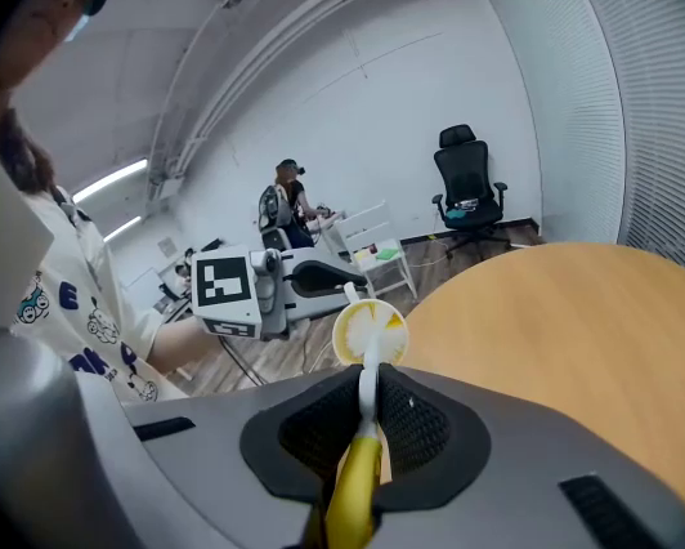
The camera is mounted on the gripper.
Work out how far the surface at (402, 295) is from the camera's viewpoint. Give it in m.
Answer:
1.70 m
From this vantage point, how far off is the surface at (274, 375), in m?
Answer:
1.64 m
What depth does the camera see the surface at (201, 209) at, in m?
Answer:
4.14 m
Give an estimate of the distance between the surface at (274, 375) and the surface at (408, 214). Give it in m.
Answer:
2.21 m
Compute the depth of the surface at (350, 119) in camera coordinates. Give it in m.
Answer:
1.81 m
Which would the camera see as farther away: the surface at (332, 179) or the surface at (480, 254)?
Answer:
the surface at (332, 179)
